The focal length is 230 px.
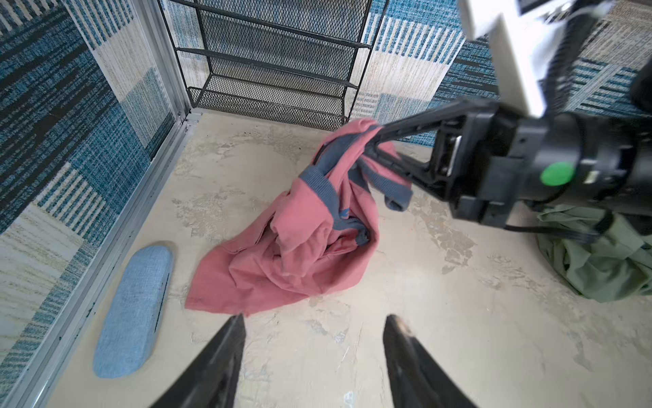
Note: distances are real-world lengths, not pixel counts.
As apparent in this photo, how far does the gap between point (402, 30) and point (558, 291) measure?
585 mm

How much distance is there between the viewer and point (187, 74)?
0.54 m

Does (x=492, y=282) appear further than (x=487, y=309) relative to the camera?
Yes

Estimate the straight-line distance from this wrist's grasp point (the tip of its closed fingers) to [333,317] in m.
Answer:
0.31

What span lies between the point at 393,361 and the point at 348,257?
0.869ft

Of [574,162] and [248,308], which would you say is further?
[248,308]

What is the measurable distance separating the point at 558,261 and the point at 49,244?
0.89 meters

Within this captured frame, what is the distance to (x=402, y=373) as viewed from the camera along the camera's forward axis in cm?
7.8

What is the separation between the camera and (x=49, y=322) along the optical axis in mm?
343

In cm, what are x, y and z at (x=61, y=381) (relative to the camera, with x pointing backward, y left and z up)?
(-28.5, 31.5, -21.7)

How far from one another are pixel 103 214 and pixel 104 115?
165 millimetres

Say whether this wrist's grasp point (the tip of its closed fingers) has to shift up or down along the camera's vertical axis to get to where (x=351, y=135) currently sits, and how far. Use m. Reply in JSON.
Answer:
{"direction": "up", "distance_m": 0.100}

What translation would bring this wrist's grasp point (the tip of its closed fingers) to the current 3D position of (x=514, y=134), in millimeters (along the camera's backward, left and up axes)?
(-33, -113, 83)

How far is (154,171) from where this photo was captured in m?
0.50

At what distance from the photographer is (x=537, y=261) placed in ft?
1.60

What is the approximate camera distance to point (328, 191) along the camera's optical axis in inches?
8.64

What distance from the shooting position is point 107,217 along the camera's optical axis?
432 mm

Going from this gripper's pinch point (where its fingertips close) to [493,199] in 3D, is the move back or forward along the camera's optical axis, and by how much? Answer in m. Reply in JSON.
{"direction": "forward", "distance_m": 0.051}

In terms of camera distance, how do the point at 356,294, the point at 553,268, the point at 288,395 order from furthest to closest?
the point at 553,268 → the point at 356,294 → the point at 288,395

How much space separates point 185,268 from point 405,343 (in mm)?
393

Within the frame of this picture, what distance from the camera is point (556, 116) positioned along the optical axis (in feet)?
0.48

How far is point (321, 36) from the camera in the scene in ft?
1.55

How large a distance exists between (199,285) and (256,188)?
0.663 feet

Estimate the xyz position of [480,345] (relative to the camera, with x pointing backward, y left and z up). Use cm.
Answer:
(-38.1, -27.8, -23.1)

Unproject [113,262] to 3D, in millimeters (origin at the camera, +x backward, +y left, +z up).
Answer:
(-388, 341, -104)

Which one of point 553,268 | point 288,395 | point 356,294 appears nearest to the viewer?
point 288,395

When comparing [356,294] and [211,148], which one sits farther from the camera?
[211,148]
